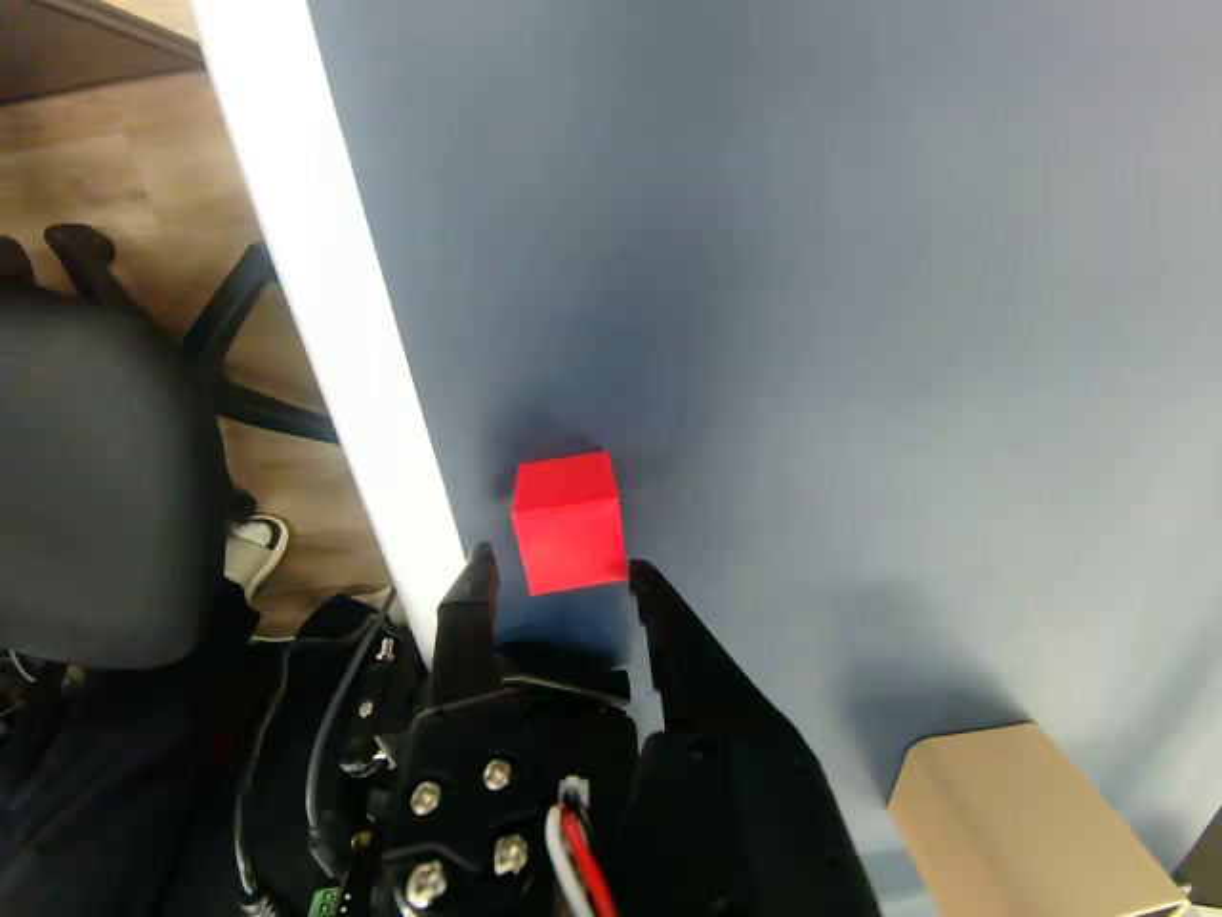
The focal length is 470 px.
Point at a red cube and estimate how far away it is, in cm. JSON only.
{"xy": [566, 497], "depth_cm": 12.6}
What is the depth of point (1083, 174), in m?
0.125
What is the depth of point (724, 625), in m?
0.183
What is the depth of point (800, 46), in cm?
11.0
